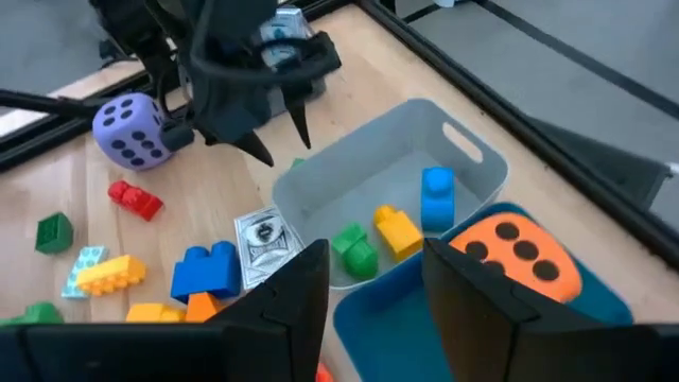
**Question:** How far in the gripper's pointing direction does the yellow brick at [401, 235] lie beyond the fingertips? I need it in cm.
**Answer:** around 20.0 centimetres

**Question:** How much space is there between your fingertips and the blue brick at [208, 270]? I need it in cm.
**Answer:** around 29.7 centimetres

**Question:** What is the separation between the fingertips and the orange black-dotted die? I need it in cm.
**Answer:** around 19.1 centimetres

**Question:** Estimate how far the yellow brick at [401, 235] sits to the left or right of the gripper tips. I need it in cm.
**Answer:** right 4.7 centimetres

